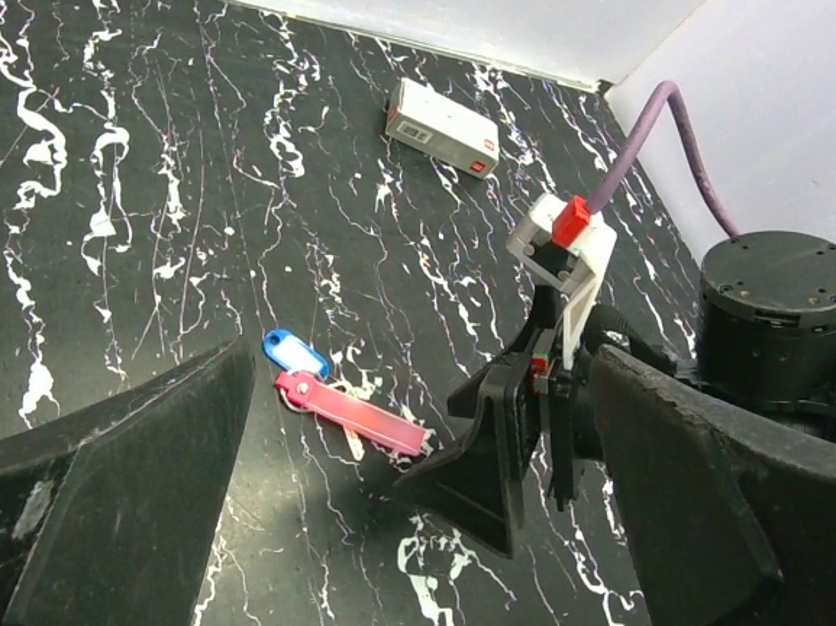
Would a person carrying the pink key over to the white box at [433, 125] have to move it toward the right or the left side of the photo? right
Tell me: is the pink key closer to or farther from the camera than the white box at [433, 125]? closer
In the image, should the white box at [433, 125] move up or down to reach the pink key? down
